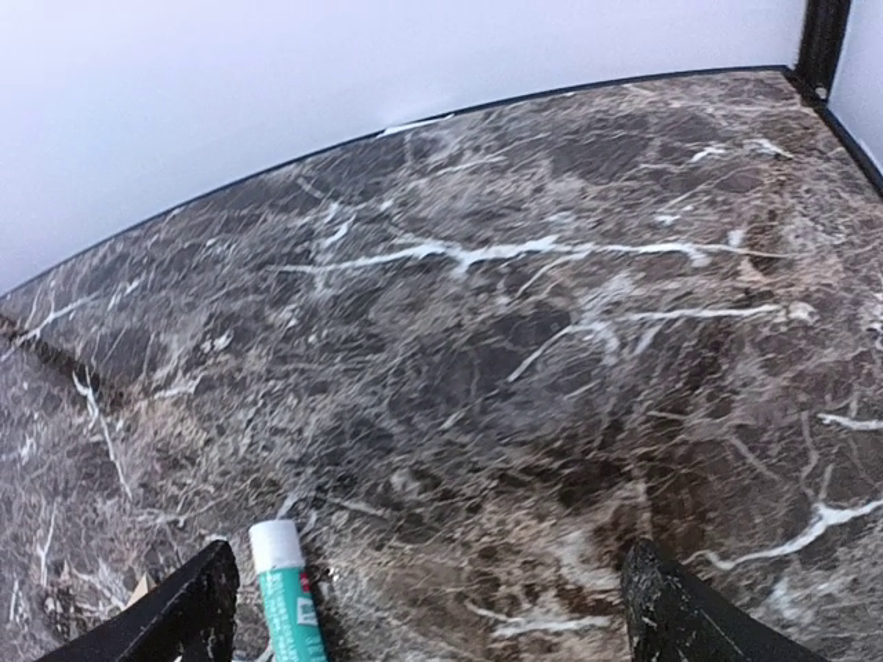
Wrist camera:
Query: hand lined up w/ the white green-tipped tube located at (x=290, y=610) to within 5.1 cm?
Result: no
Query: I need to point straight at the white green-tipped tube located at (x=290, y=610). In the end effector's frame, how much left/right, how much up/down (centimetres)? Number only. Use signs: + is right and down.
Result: -6.2, 10.3
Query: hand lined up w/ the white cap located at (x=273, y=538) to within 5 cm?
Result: no
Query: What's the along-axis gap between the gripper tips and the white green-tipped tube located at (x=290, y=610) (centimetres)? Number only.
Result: 4.7
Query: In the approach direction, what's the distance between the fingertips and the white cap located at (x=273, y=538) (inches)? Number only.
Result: 3.0
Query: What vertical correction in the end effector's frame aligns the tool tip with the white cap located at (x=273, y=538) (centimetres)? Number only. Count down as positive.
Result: 8.6
